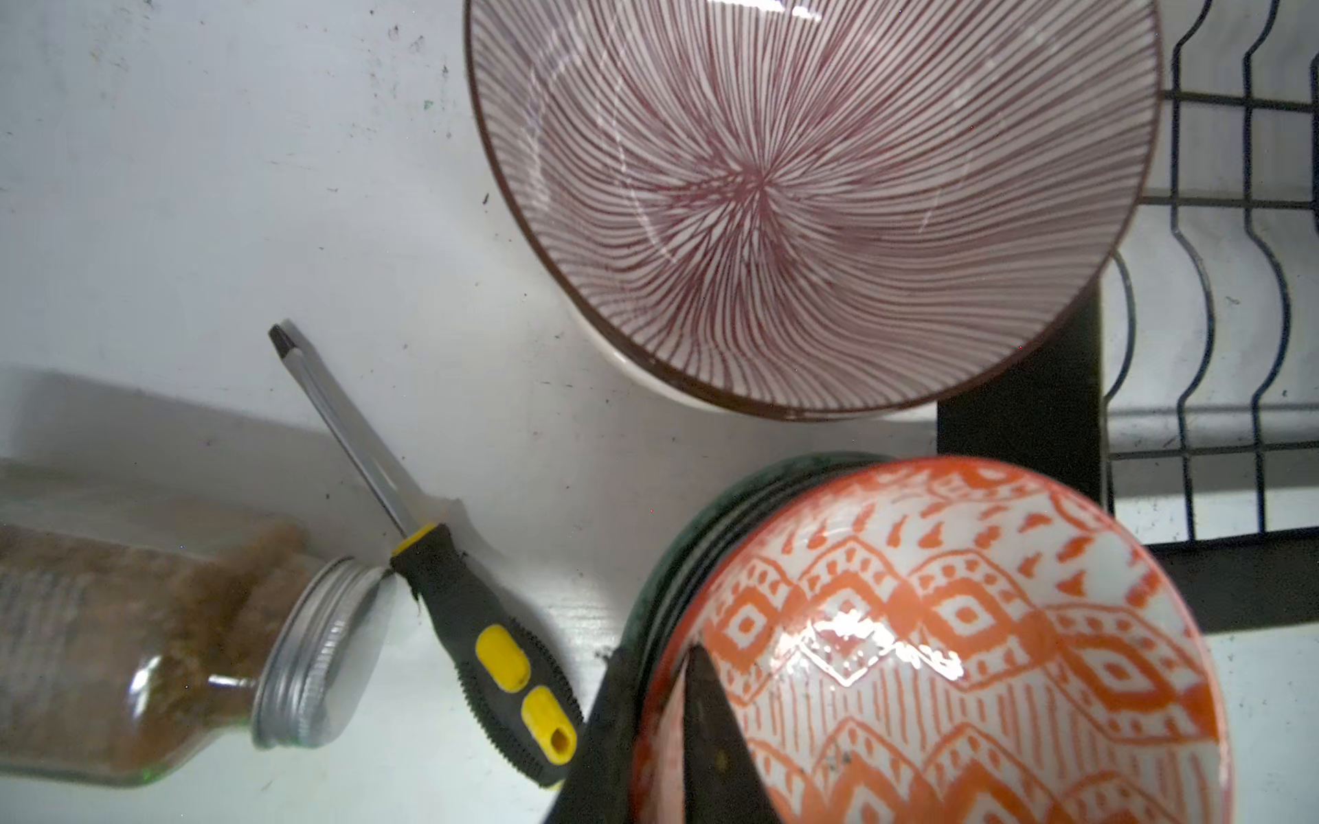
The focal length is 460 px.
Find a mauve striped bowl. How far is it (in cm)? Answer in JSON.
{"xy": [821, 196], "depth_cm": 12.0}
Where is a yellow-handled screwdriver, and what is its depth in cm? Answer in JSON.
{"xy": [510, 676], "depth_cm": 13.6}
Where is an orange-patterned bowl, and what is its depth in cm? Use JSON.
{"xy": [955, 645], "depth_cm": 12.8}
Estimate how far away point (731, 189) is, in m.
0.119
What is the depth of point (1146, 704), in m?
0.102
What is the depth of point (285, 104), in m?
0.146
